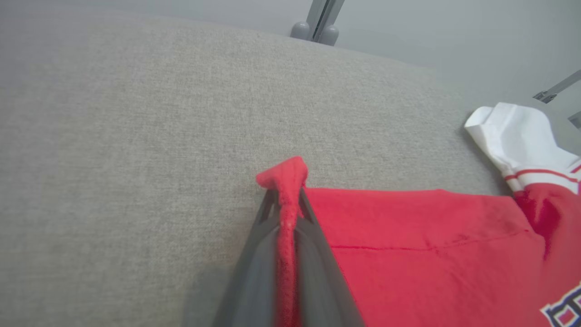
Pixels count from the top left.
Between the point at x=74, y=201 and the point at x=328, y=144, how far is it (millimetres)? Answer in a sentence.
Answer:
The estimated distance from the point at x=74, y=201 to the point at x=328, y=144 is 134 millimetres.
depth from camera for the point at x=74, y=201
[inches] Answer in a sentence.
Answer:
The point at x=74, y=201 has a depth from the camera of 3.7 inches.
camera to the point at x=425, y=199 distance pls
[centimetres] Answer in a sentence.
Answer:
Along the camera's viewing axis, the point at x=425, y=199 is 13.1 centimetres out.
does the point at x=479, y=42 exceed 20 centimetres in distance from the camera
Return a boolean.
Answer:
True
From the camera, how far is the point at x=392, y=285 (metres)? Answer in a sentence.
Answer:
In camera coordinates, the point at x=392, y=285 has a depth of 0.099 metres.
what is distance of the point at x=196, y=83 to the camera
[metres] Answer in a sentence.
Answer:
The point at x=196, y=83 lies at roughly 0.149 metres from the camera.
